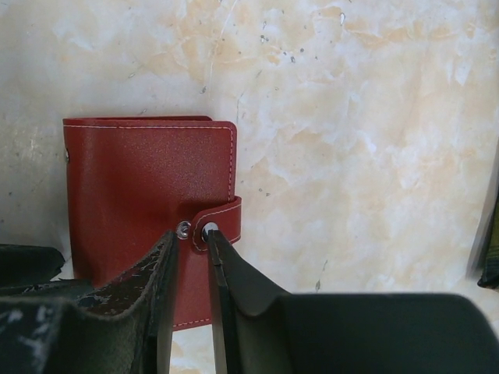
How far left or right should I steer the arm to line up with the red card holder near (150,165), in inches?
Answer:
Probably 0.8 inches to the left.
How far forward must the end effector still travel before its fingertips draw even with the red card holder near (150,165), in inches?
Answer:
1.0 inches more.
